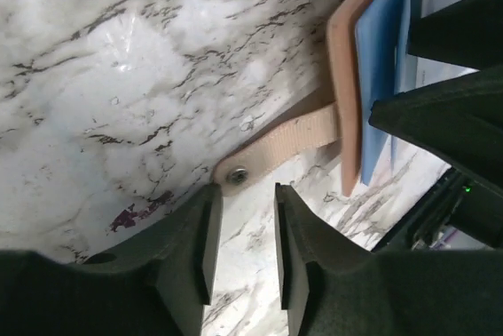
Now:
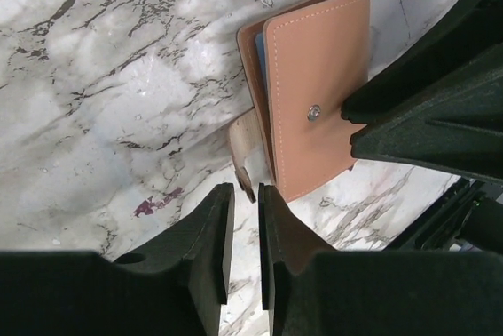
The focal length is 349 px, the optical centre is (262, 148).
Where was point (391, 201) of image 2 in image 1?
[391, 191]
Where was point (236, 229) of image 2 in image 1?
[233, 234]
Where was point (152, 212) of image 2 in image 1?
[133, 223]
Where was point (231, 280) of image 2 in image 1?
[226, 290]
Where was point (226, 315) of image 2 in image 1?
[219, 329]
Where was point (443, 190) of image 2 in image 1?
[437, 177]
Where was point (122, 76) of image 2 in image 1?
[91, 43]
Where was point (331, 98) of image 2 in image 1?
moved
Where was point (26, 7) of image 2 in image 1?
out of view
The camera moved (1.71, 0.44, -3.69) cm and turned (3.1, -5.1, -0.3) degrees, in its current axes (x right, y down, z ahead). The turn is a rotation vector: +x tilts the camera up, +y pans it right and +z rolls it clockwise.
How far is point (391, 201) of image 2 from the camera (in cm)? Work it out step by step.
Same point in image 1: (391, 191)
Lens distortion: small
Without the rotation = (391, 191) rotated by (-3.1, 5.1, 0.3) degrees = (429, 213)
Parallax in x = 429 - 391 = 38 px
Pixels from centre = 429 - 262 = 167 px
Depth = (focal length × move right - pixels from centre × move ahead) / parallax = (349 × 1.71 - 167 × (-3.69)) / 38 = (596.79 - (-616.23)) / 38 = 1213.02 / 38 = 31.9 cm
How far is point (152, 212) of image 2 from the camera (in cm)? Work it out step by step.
Same point in image 1: (133, 223)
Lens distortion: small
Without the rotation = (133, 223) rotated by (-3.1, 5.1, 0.3) degrees = (165, 240)
Parallax in y = 240 - 212 = 28 px
Pixels from centre = 240 - 148 = 92 px
Depth = (focal length × move down - pixels from centre × move ahead) / parallax = (349 × 0.44 - 92 × (-3.69)) / 28 = (153.56 - (-339.48)) / 28 = 493.04 / 28 = 17.6 cm
